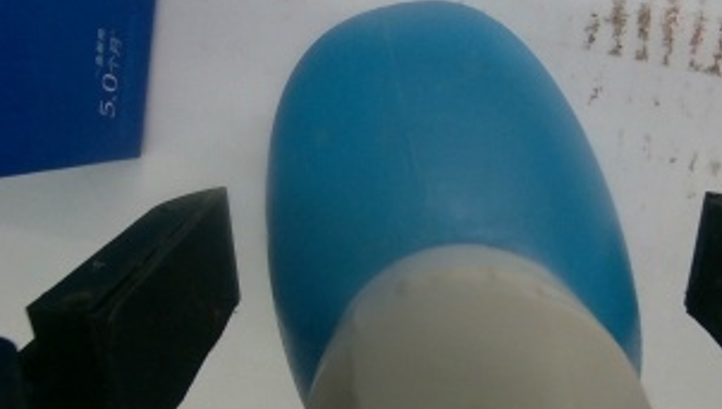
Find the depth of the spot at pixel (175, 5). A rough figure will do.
9 inches.

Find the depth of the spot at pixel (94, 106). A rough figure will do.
8 inches.

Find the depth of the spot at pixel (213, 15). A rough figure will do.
9 inches.

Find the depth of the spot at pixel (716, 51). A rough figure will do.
8 inches.

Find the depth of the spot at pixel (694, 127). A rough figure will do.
8 inches.

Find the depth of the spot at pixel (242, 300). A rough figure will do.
10 inches.

